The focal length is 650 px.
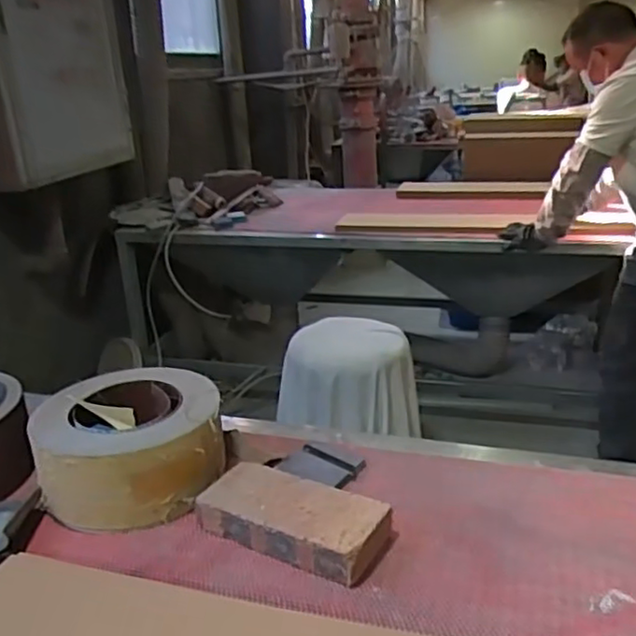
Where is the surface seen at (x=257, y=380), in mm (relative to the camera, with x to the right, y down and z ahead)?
(-250, 258, 2687)

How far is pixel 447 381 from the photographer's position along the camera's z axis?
2.905m

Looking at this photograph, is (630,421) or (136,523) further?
(630,421)

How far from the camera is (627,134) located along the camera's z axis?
1736 mm

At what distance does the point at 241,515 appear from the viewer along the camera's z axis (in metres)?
0.780

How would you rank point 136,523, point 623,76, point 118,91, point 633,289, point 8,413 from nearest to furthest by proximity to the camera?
point 136,523, point 8,413, point 623,76, point 633,289, point 118,91

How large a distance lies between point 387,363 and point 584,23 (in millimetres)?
1088

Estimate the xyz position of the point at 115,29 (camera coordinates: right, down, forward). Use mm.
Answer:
(-766, -1091, 2477)

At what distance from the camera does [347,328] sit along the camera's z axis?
5.814 ft

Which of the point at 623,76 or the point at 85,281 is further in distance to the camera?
the point at 85,281

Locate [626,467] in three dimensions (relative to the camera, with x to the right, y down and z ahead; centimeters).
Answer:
(43.0, 20.9, 91.2)

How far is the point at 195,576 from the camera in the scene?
744mm

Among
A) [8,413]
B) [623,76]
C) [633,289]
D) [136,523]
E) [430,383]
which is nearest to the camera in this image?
[136,523]

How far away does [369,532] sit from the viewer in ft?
2.434

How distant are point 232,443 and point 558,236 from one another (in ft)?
4.598

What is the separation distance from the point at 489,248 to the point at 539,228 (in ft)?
0.667

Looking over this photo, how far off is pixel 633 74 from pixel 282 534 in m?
1.523

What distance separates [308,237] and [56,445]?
1.853 meters

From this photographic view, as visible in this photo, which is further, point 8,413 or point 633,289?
point 633,289

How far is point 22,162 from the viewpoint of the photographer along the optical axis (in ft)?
6.872

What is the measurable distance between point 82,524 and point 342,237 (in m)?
1.679

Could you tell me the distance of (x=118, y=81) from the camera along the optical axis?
8.266 feet

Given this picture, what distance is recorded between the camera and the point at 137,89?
270.7cm
